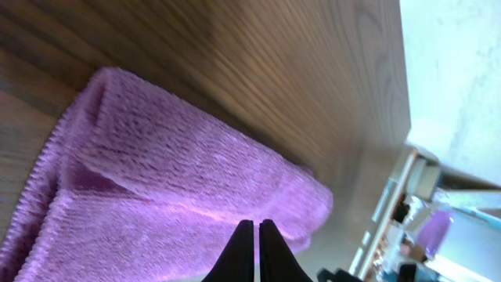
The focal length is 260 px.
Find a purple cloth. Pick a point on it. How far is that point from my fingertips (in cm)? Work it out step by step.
Where the fingertips would meet: at (250, 231), depth ≈ 9.5 cm
Purple cloth: at (432, 234), depth ≈ 136.8 cm
Ahead = object depth − fingertip depth = 136.8 − 9.5 = 127.3 cm
Right of the fingertips ≈ 98.0 cm
Down from the fingertips ≈ 47.2 cm
Total distance = √(ahead² + right² + down²) = √(127.3² + 98.0² + 47.2²) = 167.4 cm
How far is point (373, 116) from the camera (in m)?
0.475
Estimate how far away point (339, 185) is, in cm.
45.6
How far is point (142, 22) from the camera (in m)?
0.125
